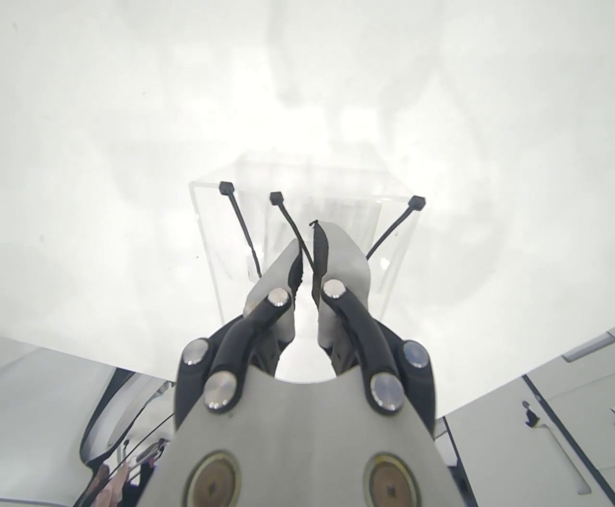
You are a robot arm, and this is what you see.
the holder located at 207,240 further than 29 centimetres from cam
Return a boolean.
false
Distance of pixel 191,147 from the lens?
11.6 centimetres
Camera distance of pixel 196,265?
15.8 centimetres
